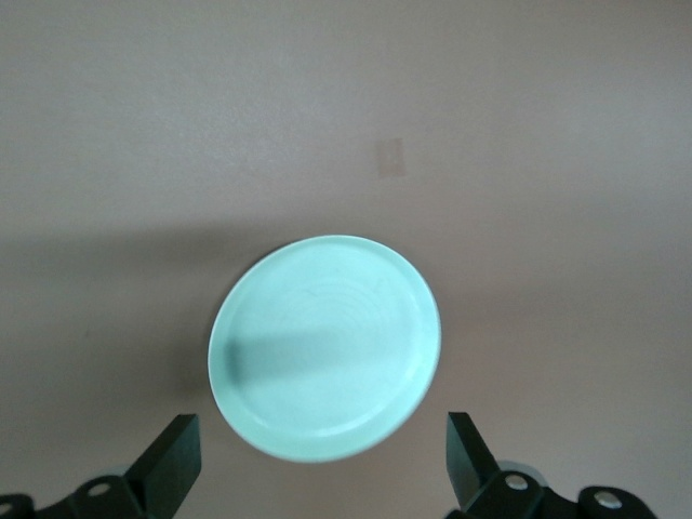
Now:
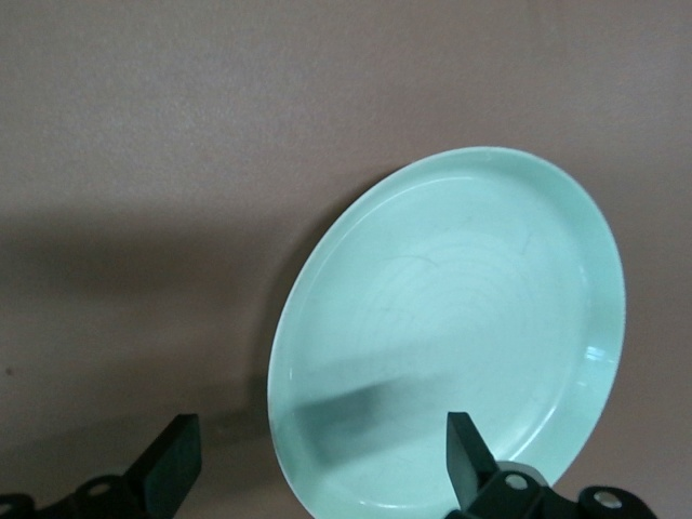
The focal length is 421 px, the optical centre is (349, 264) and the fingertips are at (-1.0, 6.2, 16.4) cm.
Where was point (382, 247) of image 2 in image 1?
[281, 283]
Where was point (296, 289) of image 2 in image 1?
[228, 302]
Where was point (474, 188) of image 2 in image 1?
[342, 254]
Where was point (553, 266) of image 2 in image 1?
[395, 299]
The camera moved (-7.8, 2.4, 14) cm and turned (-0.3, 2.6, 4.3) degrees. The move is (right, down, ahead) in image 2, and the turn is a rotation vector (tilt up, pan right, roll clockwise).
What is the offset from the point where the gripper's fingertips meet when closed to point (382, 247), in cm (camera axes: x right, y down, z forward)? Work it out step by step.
In image 1: (281, 283)
Lens distortion: small
Corrected for the turn = (281, 283) rotated by (0.3, -2.6, -4.3) degrees = (263, 287)
Disparity in x = 263 − 382 = -119 px
Pixels from centre = 263 − 349 = -86 px
Depth = (focal length × move right − pixels from centre × move ahead) ÷ disparity = (421 × (-7.8) − (-86) × 14) ÷ (-119) = (-3283.8 − (-1204)) ÷ (-119) = -2079.8 ÷ (-119) = 17.5 cm
Right of the camera = (x − centre x) × depth ÷ focal length = (382 − 349) × 17.5 ÷ 421 = 1.4 cm
Down from the camera = (y − centre y) × depth ÷ focal length = (247 − 264) × 17.5 ÷ 421 = -0.7 cm
From the fingertips = (right, down, depth) − fingertips = (1.4, -0.7, 17.5) − (-1.0, 6.2, 16.4) = (2.4, -6.9, 1.1) cm
Is that point where the fingertips would close? no
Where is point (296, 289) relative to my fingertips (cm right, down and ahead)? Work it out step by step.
In image 1: (228, 302)
Lens distortion: small
Corrected for the turn = (228, 302) rotated by (0.3, -2.6, -4.3) degrees = (210, 310)
Disparity in x = 210 − 296 = -86 px
Pixels from centre = 210 − 349 = -139 px
Depth = (focal length × move right − pixels from centre × move ahead) ÷ disparity = (421 × (-7.8) − (-139) × 14) ÷ (-86) = (-3283.8 − (-1946)) ÷ (-86) = -1337.8 ÷ (-86) = 15.6 cm
Right of the camera = (x − centre x) × depth ÷ focal length = (296 − 349) × 15.6 ÷ 421 = -2.0 cm
Down from the camera = (y − centre y) × depth ÷ focal length = (289 − 264) × 15.6 ÷ 421 = 0.9 cm
From the fingertips = (right, down, depth) − fingertips = (-2.0, 0.9, 15.6) − (-1.0, 6.2, 16.4) = (-1.0, -5.3, -0.8) cm
Is that point where the fingertips would close? no
